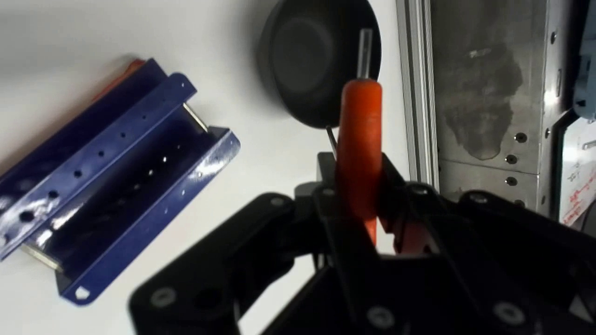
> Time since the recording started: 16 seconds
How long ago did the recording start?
The recording started 16 seconds ago.
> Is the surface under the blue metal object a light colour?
Yes, it is whitish
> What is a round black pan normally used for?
Cooking food
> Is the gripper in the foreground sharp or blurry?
Somewhat blurry
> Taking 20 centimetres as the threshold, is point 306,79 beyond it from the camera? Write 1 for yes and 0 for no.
1
